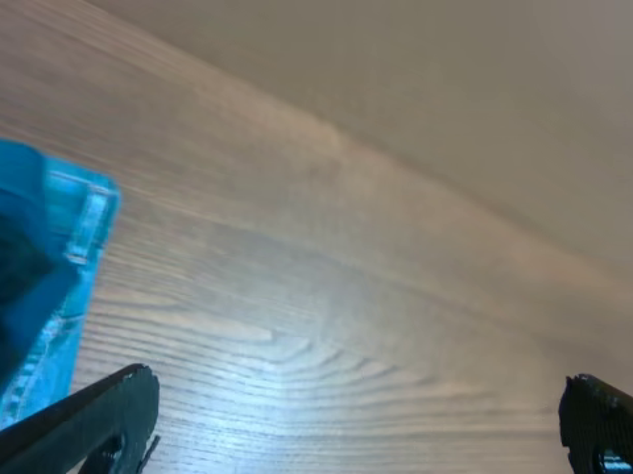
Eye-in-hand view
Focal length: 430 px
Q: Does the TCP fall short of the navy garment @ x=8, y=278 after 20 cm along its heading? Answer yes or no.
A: no
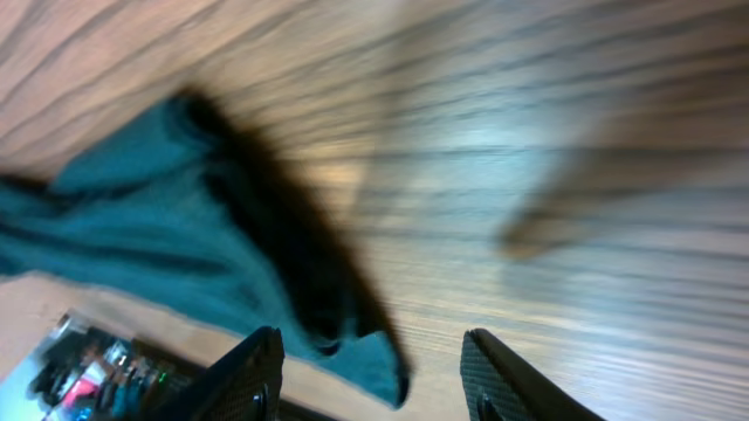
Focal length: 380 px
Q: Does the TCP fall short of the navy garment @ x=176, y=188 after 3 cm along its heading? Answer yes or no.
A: yes
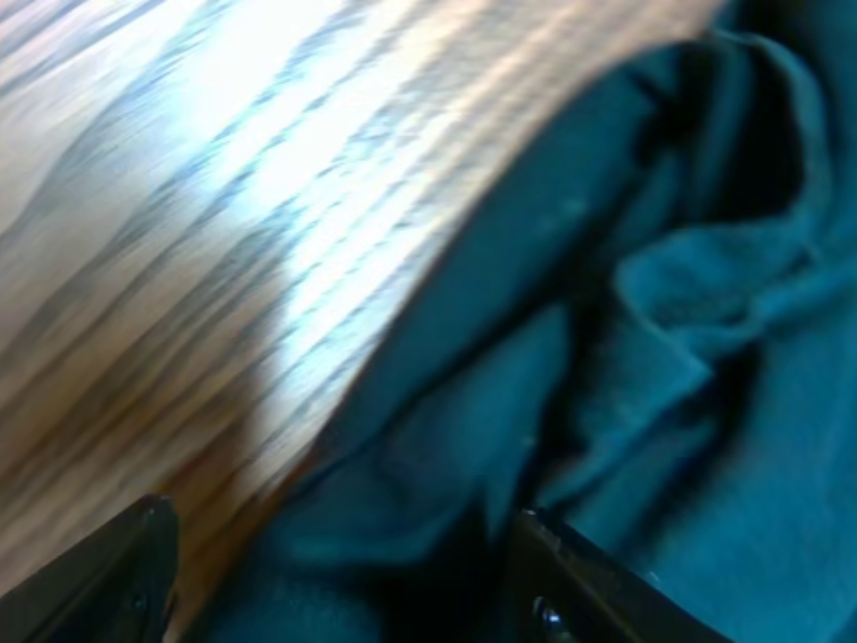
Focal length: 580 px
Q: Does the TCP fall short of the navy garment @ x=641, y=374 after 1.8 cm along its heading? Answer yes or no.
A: yes
